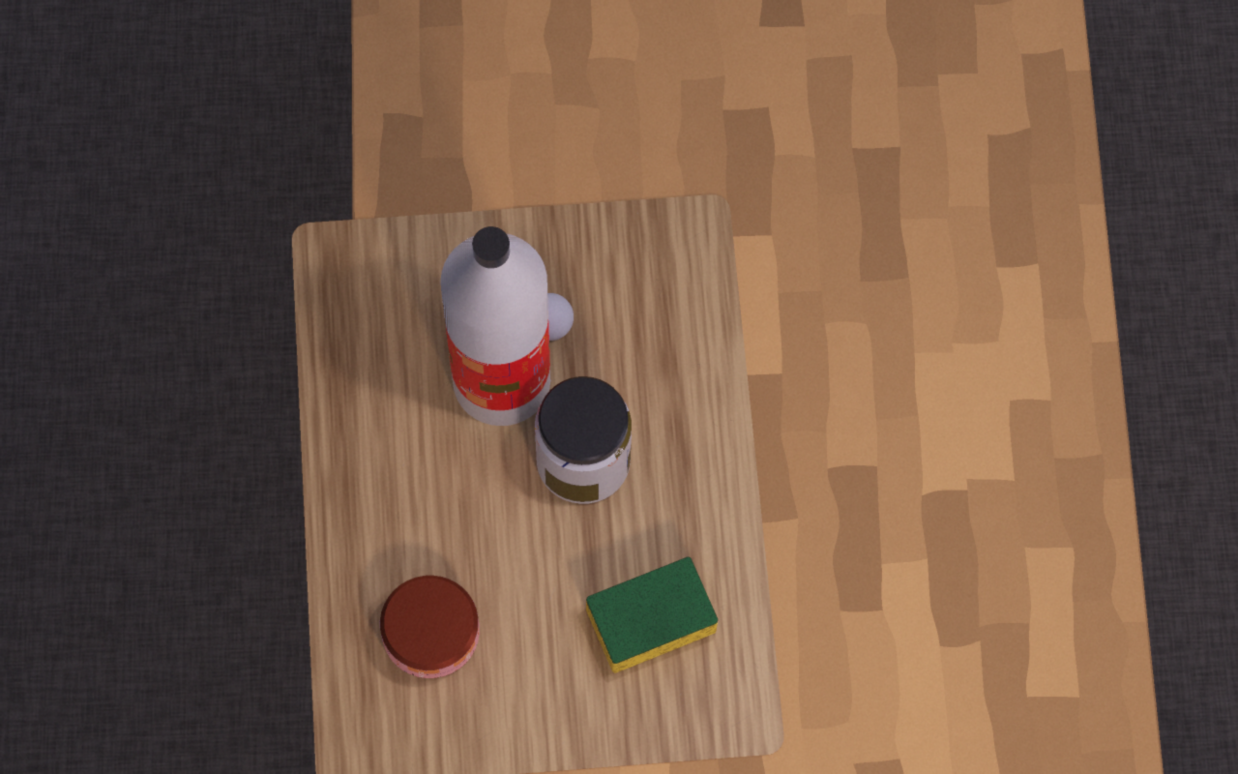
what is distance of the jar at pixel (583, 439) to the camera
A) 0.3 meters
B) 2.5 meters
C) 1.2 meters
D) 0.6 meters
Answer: B
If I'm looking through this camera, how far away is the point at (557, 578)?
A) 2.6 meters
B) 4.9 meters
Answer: A
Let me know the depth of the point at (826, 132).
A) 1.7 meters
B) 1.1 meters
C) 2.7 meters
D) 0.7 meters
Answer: C
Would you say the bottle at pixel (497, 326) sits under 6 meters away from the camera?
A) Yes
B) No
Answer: A
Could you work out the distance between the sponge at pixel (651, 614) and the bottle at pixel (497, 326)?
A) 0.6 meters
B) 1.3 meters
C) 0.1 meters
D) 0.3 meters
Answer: D
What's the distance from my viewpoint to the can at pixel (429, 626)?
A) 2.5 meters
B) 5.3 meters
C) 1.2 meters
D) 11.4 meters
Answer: A
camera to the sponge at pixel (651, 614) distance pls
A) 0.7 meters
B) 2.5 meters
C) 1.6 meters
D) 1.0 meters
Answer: B
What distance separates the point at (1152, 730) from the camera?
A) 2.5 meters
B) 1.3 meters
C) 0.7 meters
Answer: A
